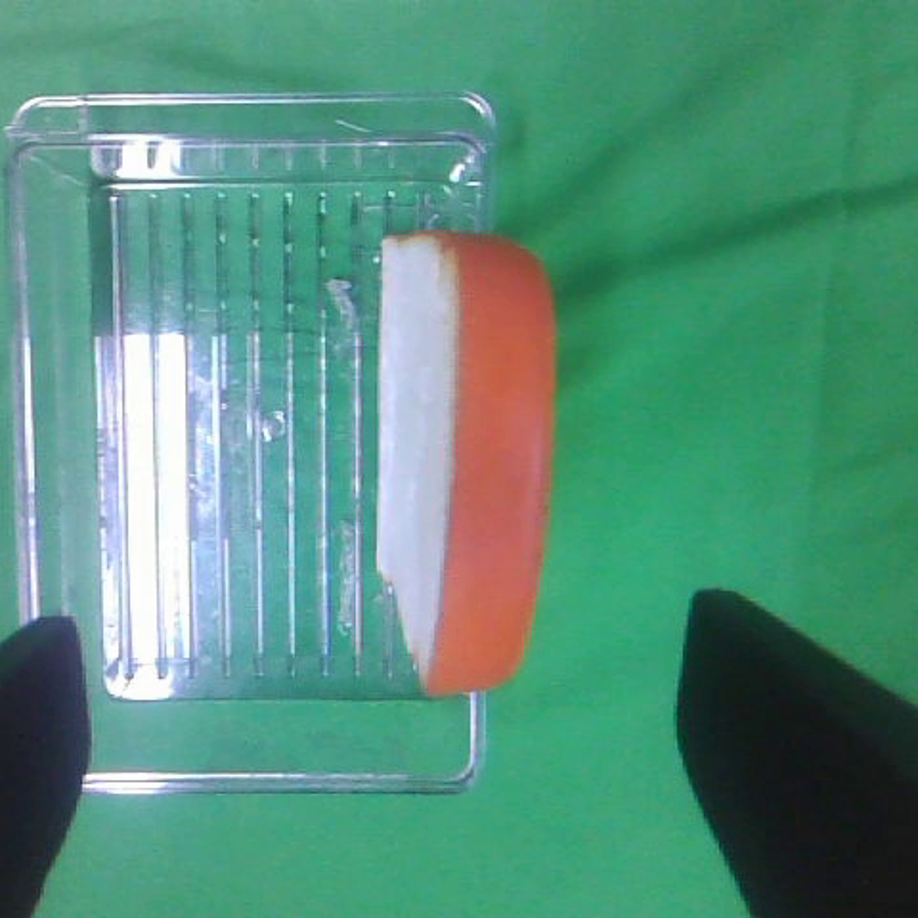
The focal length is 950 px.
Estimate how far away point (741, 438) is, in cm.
31.4
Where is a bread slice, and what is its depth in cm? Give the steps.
Position in the image: (467, 305)
Opposite edges: (462, 691), (468, 236)
Apparent size = √((468 − 462)² + (691 − 236)²) = 455 px
Actual size ≈ 9.4 cm
Distance from the camera = focal length × actual size ÷ apparent size = 950 × 9.4 ÷ 455 = 19.6 cm
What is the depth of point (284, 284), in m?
0.312
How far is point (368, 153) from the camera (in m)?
0.306
